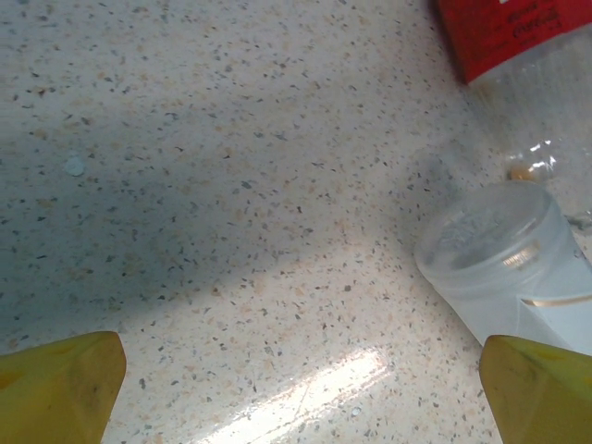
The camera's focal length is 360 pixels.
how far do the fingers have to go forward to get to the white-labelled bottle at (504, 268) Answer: 5.9 cm
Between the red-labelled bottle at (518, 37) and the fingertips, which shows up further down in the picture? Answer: the fingertips
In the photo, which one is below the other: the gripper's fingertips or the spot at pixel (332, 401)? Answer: the spot at pixel (332, 401)
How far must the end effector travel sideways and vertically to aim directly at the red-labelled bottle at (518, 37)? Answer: right: 10.9 cm, up: 7.4 cm
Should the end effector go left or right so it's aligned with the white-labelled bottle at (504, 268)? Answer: right
